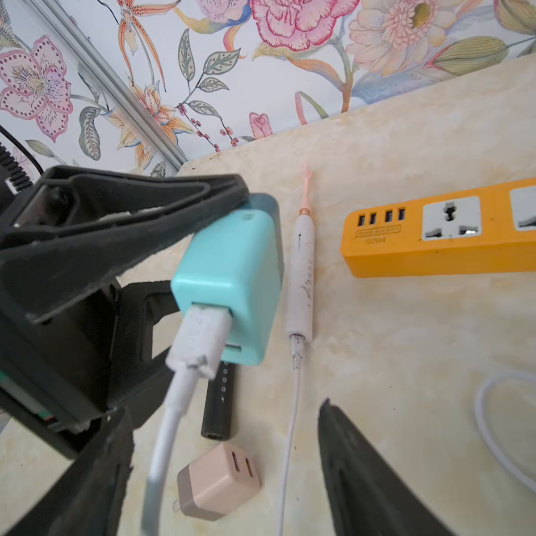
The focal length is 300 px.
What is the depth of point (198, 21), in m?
0.46
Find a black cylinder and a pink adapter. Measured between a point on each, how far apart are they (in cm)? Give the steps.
Black cylinder: pixel (219, 403), depth ≈ 25.4 cm
Pink adapter: pixel (216, 480), depth ≈ 19.7 cm
Difference in the image plane ≈ 2.2 cm
Depth difference = 25.4 - 19.7 = 5.7 cm
Distance = sqrt(difference in the image plane^2 + depth difference^2) = sqrt(2.2^2 + 5.7^2) = 6.1 cm
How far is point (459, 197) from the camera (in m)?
0.22
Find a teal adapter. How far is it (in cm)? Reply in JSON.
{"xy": [228, 259], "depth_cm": 8.7}
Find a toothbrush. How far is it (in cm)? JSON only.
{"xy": [301, 259], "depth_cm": 29.7}
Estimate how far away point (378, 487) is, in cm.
6.5
